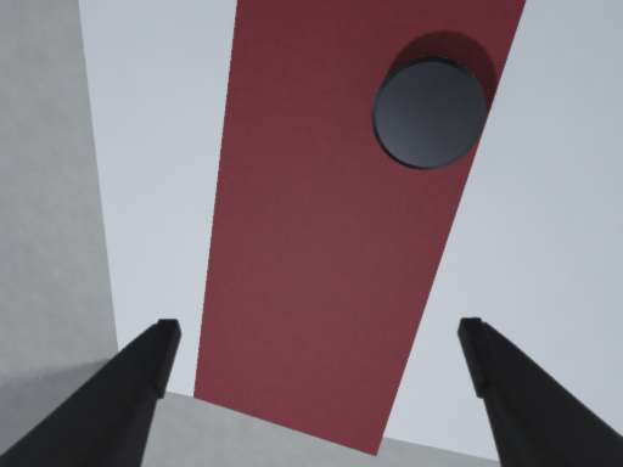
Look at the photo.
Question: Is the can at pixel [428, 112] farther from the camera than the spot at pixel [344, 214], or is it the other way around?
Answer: the spot at pixel [344, 214]

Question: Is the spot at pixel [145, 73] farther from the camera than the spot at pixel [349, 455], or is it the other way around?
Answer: the spot at pixel [349, 455]

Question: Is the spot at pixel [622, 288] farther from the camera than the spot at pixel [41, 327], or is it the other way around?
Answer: the spot at pixel [41, 327]

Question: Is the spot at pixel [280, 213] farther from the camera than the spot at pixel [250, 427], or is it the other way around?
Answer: the spot at pixel [250, 427]

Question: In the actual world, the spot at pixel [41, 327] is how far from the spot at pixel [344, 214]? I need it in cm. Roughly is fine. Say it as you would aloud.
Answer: one hundred sixty-two centimetres

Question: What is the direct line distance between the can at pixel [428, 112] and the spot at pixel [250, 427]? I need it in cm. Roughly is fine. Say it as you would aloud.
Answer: one hundred fifty-one centimetres

